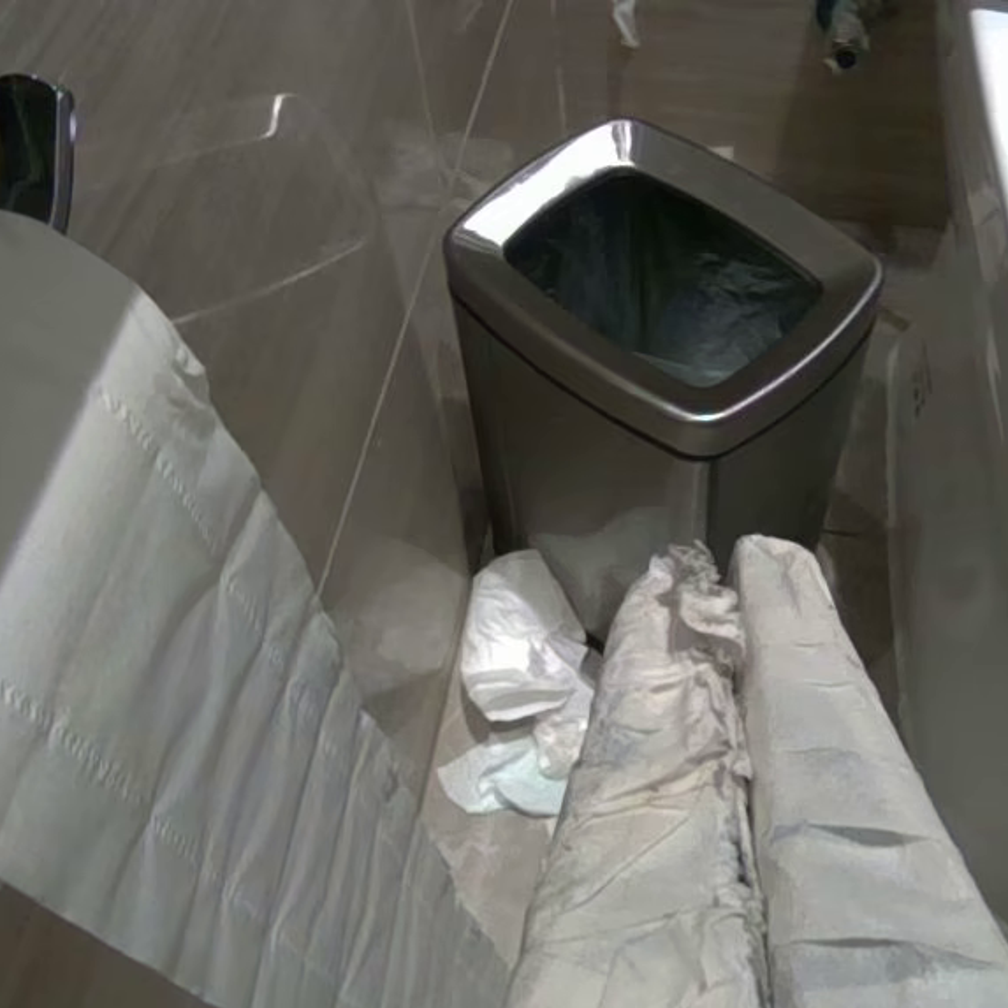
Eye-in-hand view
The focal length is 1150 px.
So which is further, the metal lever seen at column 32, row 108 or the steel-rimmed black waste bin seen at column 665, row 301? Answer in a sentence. Looking at the metal lever seen at column 32, row 108 and the steel-rimmed black waste bin seen at column 665, row 301, the one further back is the steel-rimmed black waste bin.
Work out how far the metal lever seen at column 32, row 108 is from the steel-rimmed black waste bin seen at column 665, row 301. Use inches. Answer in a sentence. The metal lever seen at column 32, row 108 and the steel-rimmed black waste bin seen at column 665, row 301 are 22.7 inches apart.
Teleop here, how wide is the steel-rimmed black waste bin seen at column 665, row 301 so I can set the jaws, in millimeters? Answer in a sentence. The steel-rimmed black waste bin seen at column 665, row 301 is approximately 246 millimeters in width.
